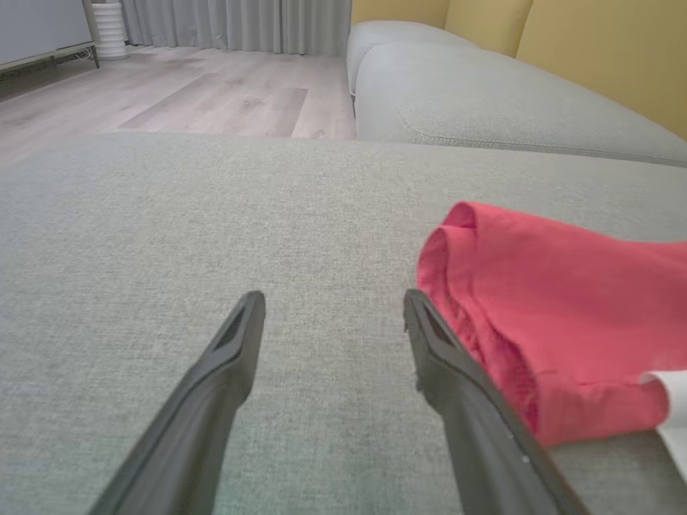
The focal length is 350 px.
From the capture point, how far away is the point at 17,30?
65.84 inches

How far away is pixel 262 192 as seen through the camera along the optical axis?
25.7cm

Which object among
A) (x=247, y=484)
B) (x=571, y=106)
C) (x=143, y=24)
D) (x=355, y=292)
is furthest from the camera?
(x=143, y=24)

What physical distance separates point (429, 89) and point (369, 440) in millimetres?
717

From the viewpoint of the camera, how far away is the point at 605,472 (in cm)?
12.3

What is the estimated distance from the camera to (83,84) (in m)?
1.946

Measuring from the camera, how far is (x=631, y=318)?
15.5cm

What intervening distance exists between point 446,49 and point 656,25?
20.45 inches

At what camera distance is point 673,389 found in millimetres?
125

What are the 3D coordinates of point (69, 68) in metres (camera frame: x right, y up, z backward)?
(-1.846, 1.283, -2.296)

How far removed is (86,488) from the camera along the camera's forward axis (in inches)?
4.22

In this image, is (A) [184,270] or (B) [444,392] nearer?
(B) [444,392]

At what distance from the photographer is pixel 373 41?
153.4cm

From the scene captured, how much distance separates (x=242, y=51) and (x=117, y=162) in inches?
139.18

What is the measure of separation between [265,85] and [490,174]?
2.216 meters

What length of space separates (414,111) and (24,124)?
66.04 inches

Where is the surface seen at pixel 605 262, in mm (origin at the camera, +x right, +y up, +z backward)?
(119, -2, -160)

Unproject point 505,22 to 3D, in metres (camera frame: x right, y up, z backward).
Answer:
(0.684, 0.994, -1.514)

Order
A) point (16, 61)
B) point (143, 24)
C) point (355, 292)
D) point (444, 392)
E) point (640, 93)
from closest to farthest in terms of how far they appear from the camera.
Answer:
point (444, 392) → point (355, 292) → point (640, 93) → point (16, 61) → point (143, 24)

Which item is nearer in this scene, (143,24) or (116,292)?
(116,292)

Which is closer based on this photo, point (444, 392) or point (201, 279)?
point (444, 392)

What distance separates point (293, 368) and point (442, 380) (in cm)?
8.1

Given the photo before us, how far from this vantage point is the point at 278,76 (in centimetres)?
242.7
